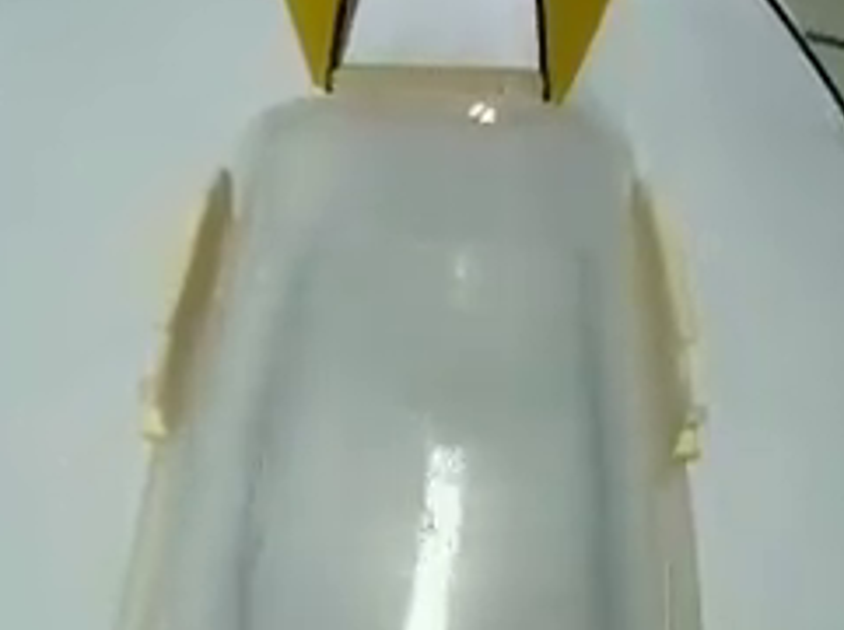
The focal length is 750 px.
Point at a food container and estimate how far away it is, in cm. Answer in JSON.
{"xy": [418, 593], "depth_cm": 18.8}
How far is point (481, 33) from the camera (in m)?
0.34
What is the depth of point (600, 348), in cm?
22.2
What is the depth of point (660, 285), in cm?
22.5
